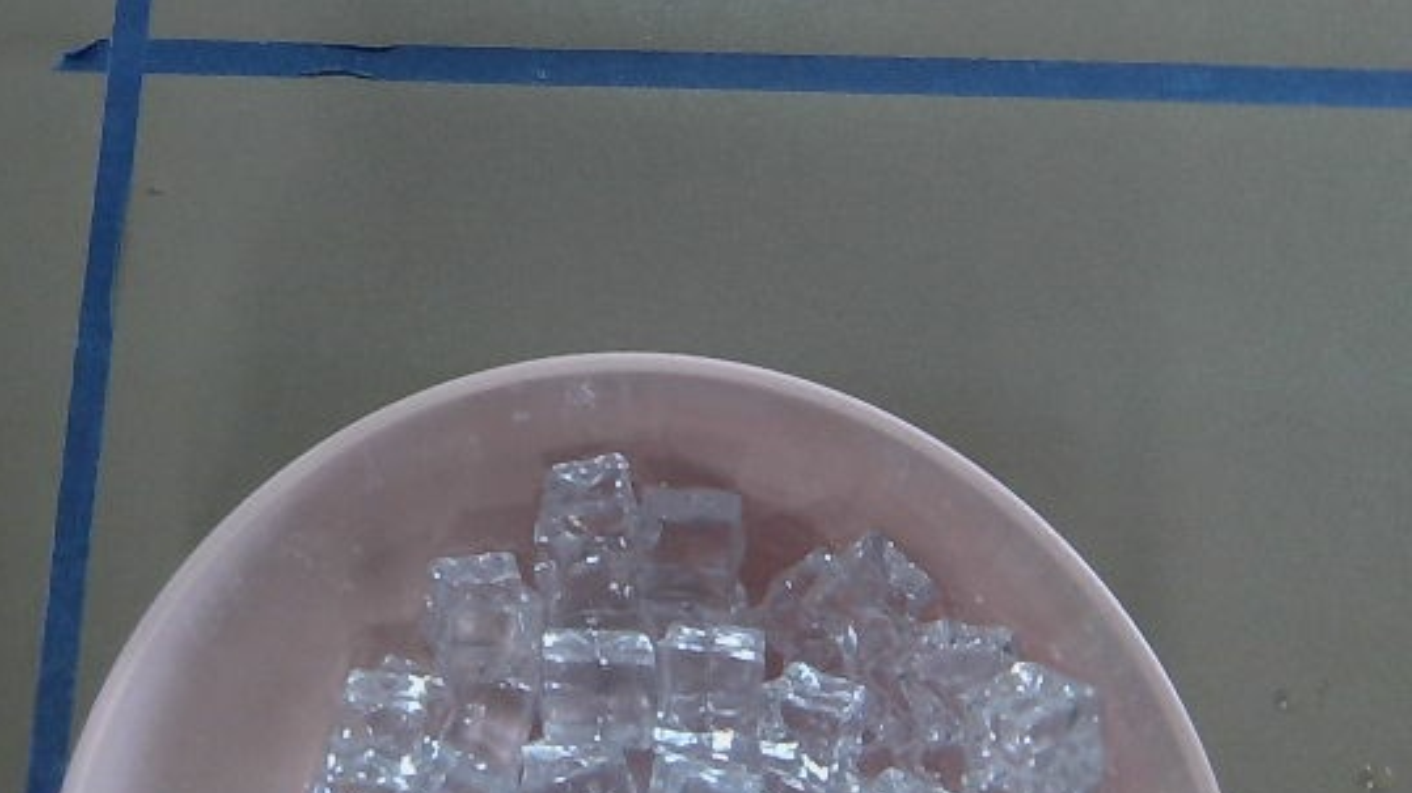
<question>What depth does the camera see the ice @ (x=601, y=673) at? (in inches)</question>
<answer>10.2</answer>
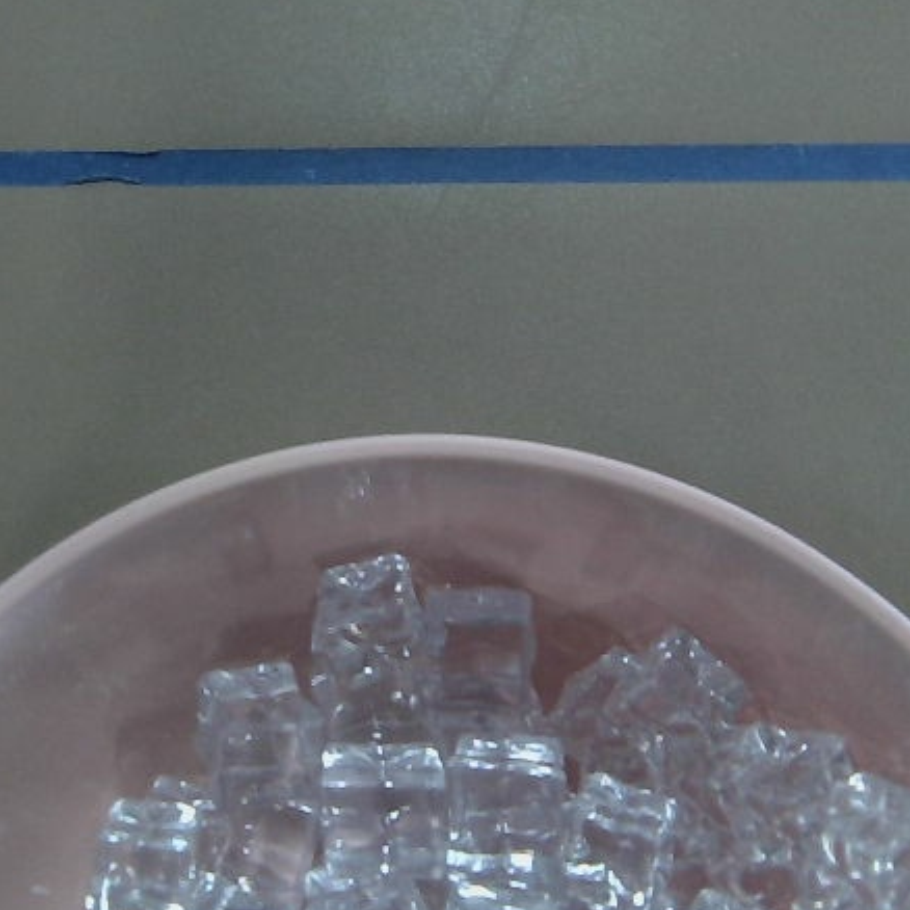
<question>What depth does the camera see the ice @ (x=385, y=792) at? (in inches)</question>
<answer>7.4</answer>
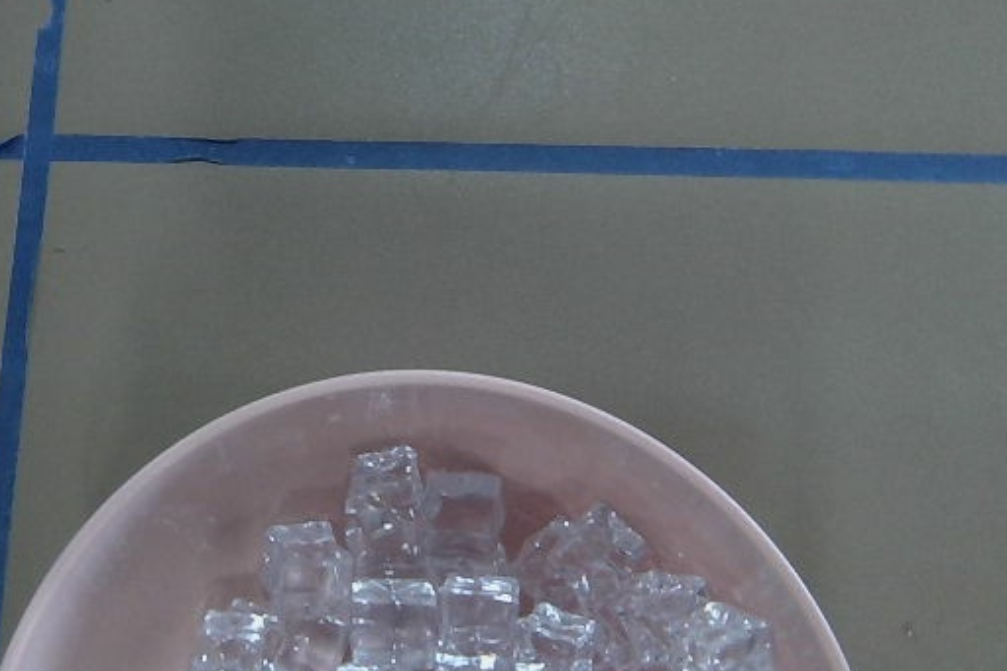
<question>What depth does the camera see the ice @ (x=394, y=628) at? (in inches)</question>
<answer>10.1</answer>
